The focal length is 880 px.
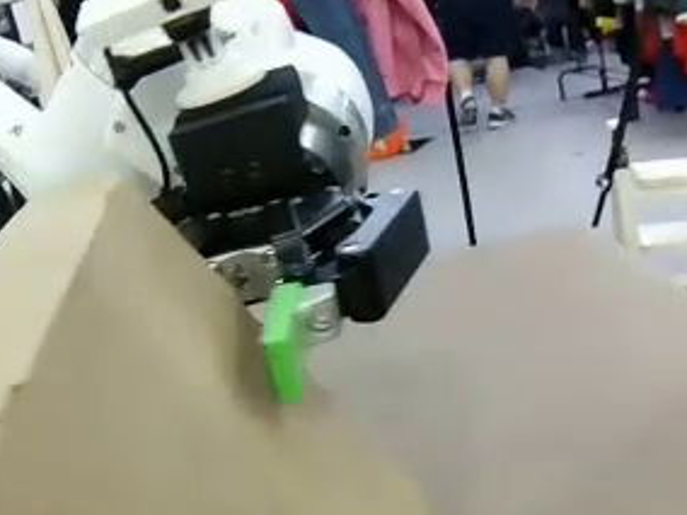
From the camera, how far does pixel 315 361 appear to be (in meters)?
0.69

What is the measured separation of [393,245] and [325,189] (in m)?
0.06

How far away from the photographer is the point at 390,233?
0.996ft

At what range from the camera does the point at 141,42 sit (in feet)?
1.19

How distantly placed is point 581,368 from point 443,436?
0.12m

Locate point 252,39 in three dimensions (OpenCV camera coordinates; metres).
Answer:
(-0.037, -0.094, 0.368)

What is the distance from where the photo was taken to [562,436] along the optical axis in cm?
52.0

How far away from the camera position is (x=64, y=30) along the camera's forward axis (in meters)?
1.78

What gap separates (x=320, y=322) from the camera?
0.942 ft

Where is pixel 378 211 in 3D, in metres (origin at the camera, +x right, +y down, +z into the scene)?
(0.013, -0.017, 0.320)

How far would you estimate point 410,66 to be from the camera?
1.96 meters

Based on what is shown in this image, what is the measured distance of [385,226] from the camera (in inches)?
11.98

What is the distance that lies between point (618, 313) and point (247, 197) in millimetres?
397

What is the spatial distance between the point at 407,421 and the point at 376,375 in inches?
2.95

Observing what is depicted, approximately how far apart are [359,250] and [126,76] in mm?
149

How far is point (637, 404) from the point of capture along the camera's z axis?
20.93 inches

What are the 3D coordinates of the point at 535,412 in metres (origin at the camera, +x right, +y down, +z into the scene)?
(0.125, 0.097, 0.550)
